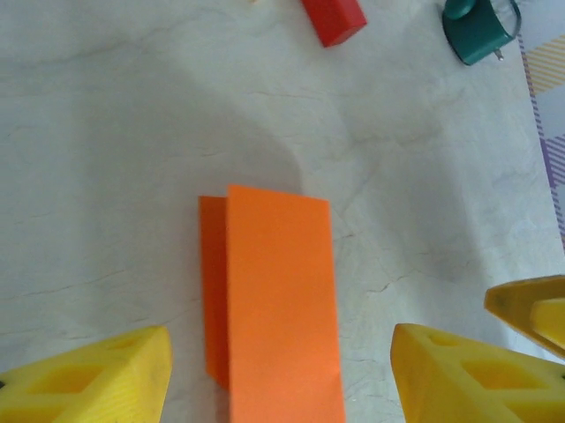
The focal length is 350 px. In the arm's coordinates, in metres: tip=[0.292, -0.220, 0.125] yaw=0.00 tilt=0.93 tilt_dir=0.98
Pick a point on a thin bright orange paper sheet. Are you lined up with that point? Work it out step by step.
Thin bright orange paper sheet: pixel (285, 376)
Going straight down, the gripper lands at: (155, 328)
Gap right in the picture: about 0.066 m
Gap up in the picture: about -0.027 m
Picture right, in the arm's axes = (cos(yaw), sin(yaw)) = (cos(0.00), sin(0.00)) = (1.000, 0.000)
Picture up, in the arm's axes = (-sin(yaw), cos(yaw)) = (0.000, 1.000)
Move = gap right * picture right + gap up * picture up = 0.066 * (1.000, 0.000) + (-0.027) * (0.000, 1.000) = (0.066, -0.027) m
New position = tip + move = (0.292, -0.220) + (0.066, -0.027) = (0.358, -0.247) m
Distance to move = sqrt(0.066^2 + (-0.027)^2) = 0.071 m
Lined up (within 0.02 m)? 0.071 >= 0.02, so no
